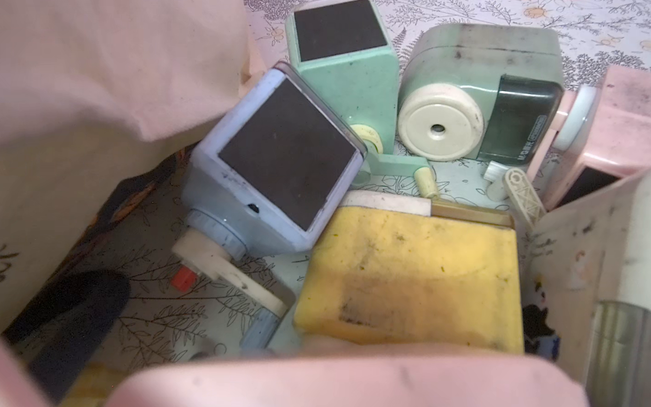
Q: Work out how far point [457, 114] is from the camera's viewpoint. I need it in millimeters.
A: 161 mm
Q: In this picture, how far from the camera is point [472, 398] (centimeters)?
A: 5.4 cm
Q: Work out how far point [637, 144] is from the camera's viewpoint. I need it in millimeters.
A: 124 mm
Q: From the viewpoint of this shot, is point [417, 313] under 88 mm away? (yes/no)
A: No
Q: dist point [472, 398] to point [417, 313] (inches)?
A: 2.2 in
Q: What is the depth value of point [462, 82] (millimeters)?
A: 156 mm
